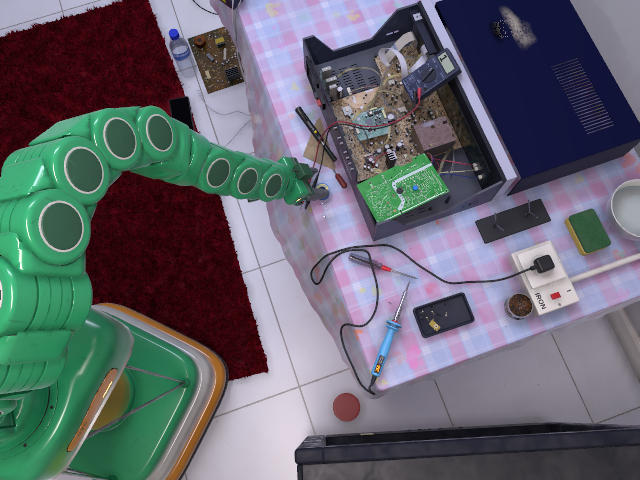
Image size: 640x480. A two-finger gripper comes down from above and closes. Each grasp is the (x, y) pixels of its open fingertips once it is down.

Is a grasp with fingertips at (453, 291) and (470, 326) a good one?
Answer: No

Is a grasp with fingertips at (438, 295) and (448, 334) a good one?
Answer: Yes

